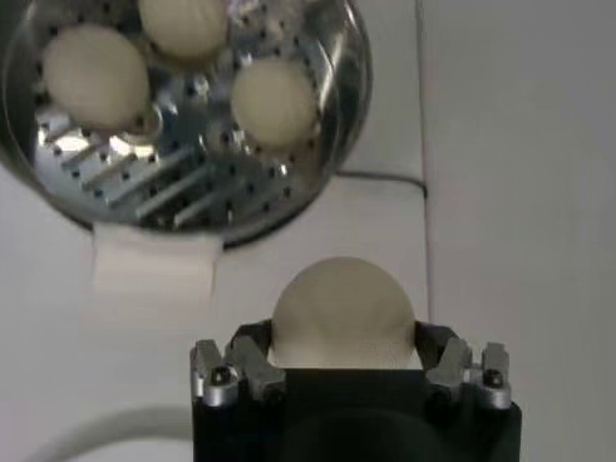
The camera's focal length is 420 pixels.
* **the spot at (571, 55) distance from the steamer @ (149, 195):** 391 mm.
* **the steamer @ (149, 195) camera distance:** 350 mm.
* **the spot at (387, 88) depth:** 609 mm.
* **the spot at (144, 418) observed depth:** 441 mm.
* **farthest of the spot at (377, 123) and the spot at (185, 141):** The spot at (377, 123).
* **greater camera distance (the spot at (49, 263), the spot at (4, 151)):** The spot at (49, 263).
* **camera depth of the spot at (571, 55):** 366 mm.
